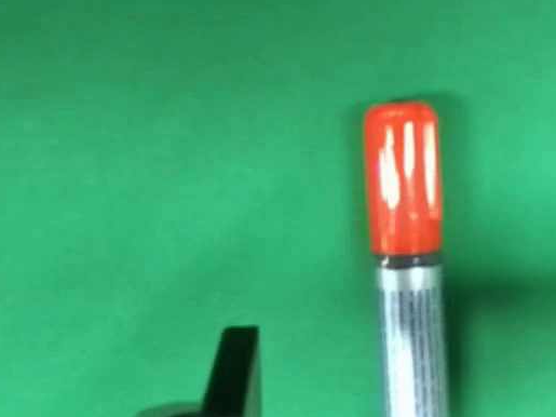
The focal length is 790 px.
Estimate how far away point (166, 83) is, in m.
0.208
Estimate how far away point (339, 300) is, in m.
0.216
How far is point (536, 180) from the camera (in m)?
0.200
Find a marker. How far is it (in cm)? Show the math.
Location: (401, 175)
Opposite edges: (380, 323), (442, 320)
Size in the image = sqrt((442 - 380)**2 + (323 - 320)**2) = 62 px
Physical size ~ 1.6 cm
Depth = focal length * physical size / size in the image = 790 * 1.6 / 62 = 20.4 cm
